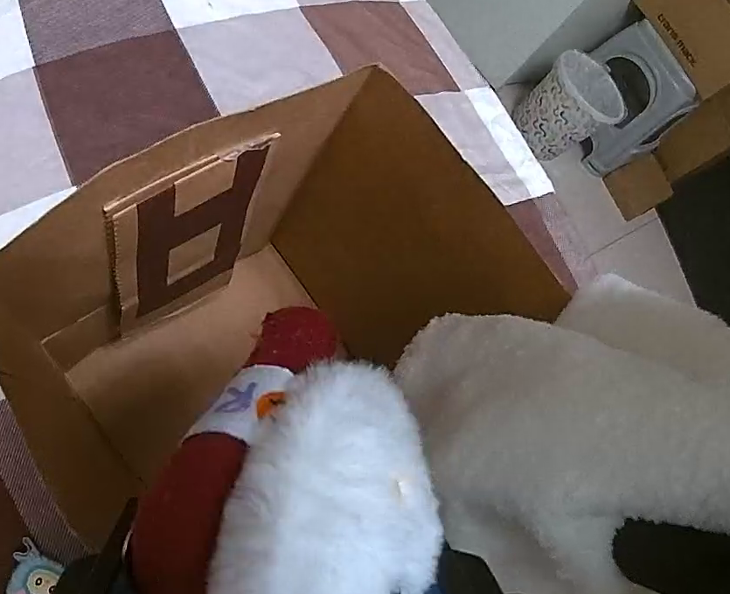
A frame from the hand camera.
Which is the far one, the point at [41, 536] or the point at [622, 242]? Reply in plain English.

I'd go with the point at [622, 242].

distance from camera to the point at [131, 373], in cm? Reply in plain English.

Close to 26.7 cm.

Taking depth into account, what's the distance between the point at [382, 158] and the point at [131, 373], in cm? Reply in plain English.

17.1 cm

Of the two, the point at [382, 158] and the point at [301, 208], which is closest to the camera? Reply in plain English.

Closer: the point at [382, 158]

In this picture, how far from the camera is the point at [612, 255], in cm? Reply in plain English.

Depth: 153.4 cm.

